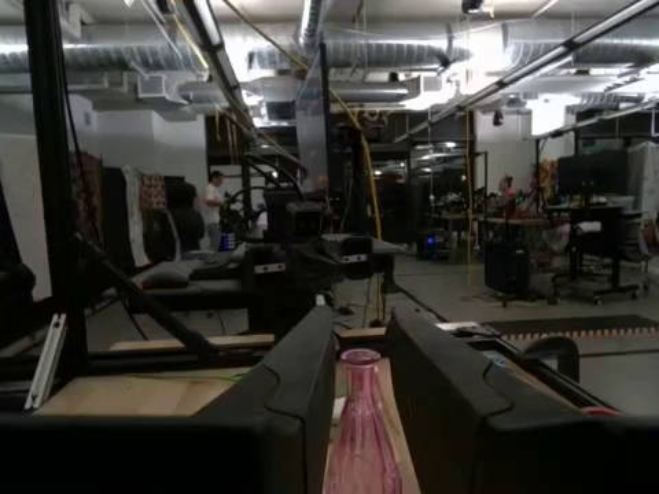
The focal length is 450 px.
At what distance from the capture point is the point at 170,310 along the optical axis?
1086 millimetres

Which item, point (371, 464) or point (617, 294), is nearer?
point (371, 464)

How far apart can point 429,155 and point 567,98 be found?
167.8 cm

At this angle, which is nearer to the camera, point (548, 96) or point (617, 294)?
point (617, 294)

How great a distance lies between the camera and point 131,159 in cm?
528.5

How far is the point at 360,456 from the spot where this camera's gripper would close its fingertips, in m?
0.29

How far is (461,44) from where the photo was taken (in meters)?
4.15

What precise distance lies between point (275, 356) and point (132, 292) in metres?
0.72

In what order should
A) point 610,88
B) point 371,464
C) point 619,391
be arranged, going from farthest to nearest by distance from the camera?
1. point 610,88
2. point 619,391
3. point 371,464

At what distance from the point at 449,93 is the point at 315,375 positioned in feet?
19.10

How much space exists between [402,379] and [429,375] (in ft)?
0.06

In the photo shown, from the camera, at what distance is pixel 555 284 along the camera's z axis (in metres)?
4.31

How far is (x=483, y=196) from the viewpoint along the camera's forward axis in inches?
206.61

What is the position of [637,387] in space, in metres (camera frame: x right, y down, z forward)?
(1.622, 0.741, 2.353)

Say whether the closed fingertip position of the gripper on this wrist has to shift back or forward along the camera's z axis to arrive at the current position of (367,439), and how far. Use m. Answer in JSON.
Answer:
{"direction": "forward", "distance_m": 0.248}

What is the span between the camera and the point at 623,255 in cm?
426.3

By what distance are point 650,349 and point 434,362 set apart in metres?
3.54

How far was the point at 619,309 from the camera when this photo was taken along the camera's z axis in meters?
3.79

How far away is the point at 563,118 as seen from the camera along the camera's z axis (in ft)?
17.07

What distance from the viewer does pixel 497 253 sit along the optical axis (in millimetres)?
4555

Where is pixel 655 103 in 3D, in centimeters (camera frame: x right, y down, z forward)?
(350.7, -154.5, 482.6)

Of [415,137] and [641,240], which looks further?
[415,137]

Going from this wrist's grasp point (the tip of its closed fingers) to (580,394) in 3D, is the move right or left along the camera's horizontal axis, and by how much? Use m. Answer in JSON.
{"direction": "right", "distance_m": 0.308}

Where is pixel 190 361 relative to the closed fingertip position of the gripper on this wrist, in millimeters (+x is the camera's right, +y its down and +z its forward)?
(-239, 170, 622)

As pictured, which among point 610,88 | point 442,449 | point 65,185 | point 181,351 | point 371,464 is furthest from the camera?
point 610,88

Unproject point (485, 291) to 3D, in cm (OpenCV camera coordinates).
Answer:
(161.5, 46.4, 466.0)

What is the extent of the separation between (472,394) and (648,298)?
16.356 ft
